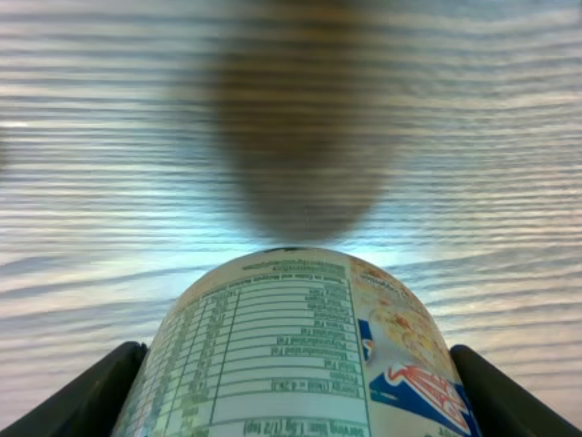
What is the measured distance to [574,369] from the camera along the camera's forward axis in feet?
0.571

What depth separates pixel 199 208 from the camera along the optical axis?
0.136 metres

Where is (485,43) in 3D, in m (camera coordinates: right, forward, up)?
(0.049, 0.106, 0.044)

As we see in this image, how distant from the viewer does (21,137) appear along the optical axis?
4.87 inches

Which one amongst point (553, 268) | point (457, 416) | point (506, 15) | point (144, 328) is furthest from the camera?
point (144, 328)

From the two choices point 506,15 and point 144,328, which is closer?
point 506,15

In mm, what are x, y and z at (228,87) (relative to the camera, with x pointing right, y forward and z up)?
(-17, 114, 35)

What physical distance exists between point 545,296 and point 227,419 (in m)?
0.136

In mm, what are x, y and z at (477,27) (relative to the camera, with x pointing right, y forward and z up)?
(46, 104, 47)

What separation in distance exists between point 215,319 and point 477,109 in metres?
0.088

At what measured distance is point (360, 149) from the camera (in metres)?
0.123

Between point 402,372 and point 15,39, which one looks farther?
point 15,39

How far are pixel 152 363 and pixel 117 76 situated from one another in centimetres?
7.5

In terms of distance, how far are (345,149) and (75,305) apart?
11.4cm

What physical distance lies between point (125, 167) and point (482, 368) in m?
0.106

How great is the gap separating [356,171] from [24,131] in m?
0.095

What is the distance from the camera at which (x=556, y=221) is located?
5.32 inches

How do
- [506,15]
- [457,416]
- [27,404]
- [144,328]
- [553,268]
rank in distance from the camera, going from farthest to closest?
[27,404] > [144,328] > [553,268] > [506,15] > [457,416]

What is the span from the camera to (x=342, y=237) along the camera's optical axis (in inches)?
5.53

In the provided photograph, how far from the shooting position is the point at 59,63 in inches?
4.40

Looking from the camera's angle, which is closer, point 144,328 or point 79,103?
point 79,103

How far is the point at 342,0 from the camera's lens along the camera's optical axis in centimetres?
10.2

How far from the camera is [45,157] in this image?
4.99 inches
